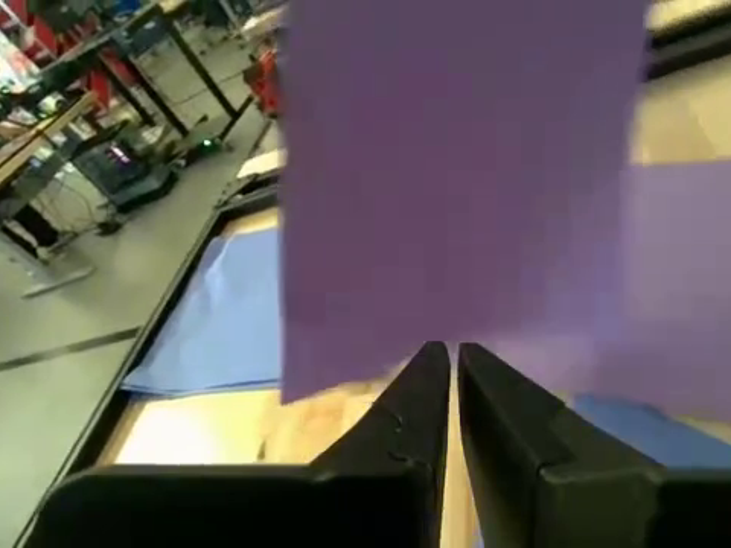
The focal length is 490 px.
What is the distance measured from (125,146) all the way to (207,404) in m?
3.783

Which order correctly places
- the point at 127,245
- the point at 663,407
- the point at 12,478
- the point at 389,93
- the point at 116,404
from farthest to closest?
1. the point at 127,245
2. the point at 12,478
3. the point at 116,404
4. the point at 663,407
5. the point at 389,93

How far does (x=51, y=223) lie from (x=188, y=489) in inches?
175.30

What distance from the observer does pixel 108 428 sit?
1.693ft

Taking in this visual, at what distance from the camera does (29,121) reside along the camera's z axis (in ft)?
11.346

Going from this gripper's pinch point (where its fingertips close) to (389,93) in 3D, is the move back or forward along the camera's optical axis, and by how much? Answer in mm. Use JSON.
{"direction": "forward", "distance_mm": 31}

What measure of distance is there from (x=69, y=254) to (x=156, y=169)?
2.966 ft

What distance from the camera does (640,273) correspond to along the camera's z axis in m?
0.343

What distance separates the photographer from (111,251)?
3.509 m

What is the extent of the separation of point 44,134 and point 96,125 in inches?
23.44

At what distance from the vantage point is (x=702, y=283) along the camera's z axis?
1.027 feet

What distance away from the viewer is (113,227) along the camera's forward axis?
3784mm

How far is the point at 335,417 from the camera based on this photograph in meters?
0.387

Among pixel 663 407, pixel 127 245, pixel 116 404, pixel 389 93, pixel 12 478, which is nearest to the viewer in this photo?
pixel 389 93

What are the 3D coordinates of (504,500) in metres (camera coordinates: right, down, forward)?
(0.020, 0.033, 0.069)

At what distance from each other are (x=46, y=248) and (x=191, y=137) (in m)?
1.376

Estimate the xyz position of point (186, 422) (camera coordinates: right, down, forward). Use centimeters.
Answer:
(-16.5, 13.8, 46.9)

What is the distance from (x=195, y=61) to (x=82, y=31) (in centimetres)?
70.5

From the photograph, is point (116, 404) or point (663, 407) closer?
point (663, 407)

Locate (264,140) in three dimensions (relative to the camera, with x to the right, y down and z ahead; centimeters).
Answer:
(-73.4, -97.8, 368.8)

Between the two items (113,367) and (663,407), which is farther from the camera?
(113,367)

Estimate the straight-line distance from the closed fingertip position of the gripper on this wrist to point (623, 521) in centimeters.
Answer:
7.0

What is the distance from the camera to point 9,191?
10.388ft

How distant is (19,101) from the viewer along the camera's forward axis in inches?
133.95

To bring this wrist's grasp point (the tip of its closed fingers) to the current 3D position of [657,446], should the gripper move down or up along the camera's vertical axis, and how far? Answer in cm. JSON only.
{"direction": "down", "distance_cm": 7.6}

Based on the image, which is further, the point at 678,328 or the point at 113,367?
the point at 113,367

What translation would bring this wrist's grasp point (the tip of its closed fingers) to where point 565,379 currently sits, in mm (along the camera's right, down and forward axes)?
(113, 49, 204)
